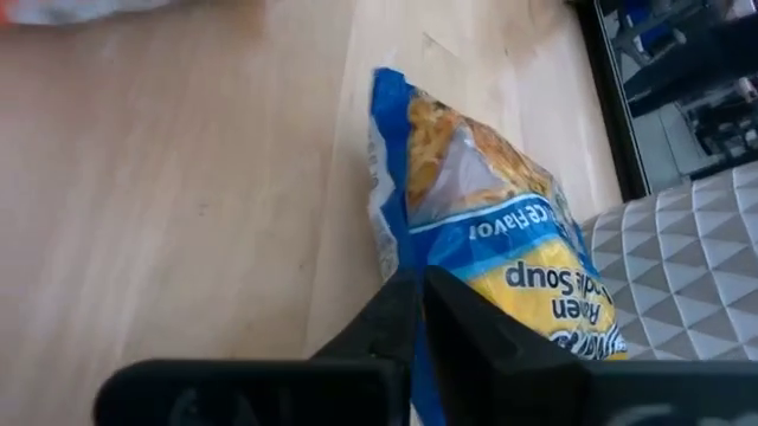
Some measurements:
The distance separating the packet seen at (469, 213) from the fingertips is 0.028m.
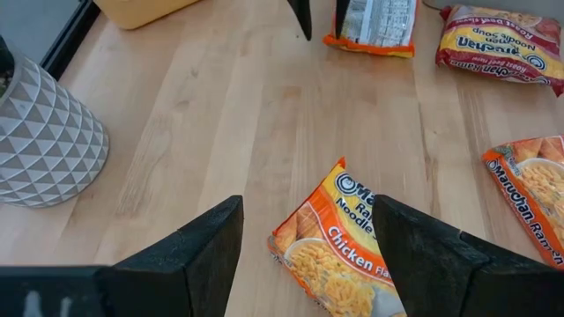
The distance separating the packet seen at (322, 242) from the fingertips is 0.139m.
